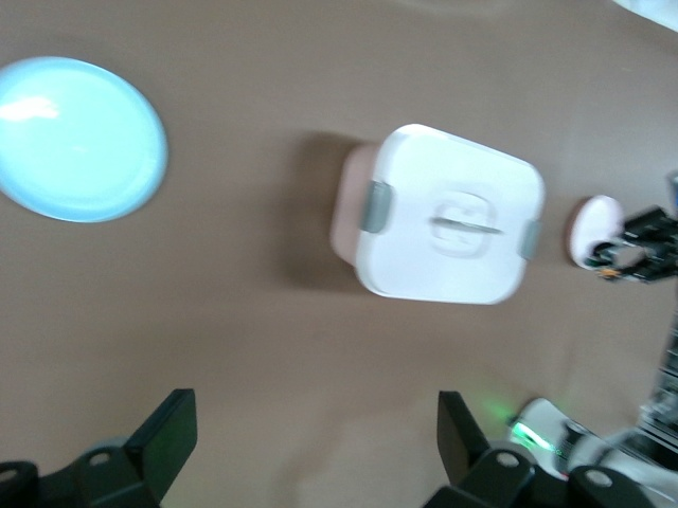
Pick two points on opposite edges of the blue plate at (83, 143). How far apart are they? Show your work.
Actual size ≈ 18.6 cm
Edge pixels: (83, 61), (83, 221)
Size in pixels = 221 - 61 = 160 px
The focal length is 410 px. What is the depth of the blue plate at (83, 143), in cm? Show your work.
Depth = focal length · actual size / size in pixels = 410 · 18.6 / 160 = 47.7 cm
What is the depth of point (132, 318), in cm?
57.2
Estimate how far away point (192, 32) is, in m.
0.525
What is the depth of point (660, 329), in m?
1.349
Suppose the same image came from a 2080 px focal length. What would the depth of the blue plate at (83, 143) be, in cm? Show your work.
Depth = focal length · actual size / size in pixels = 2080 · 18.6 / 160 = 241.8 cm
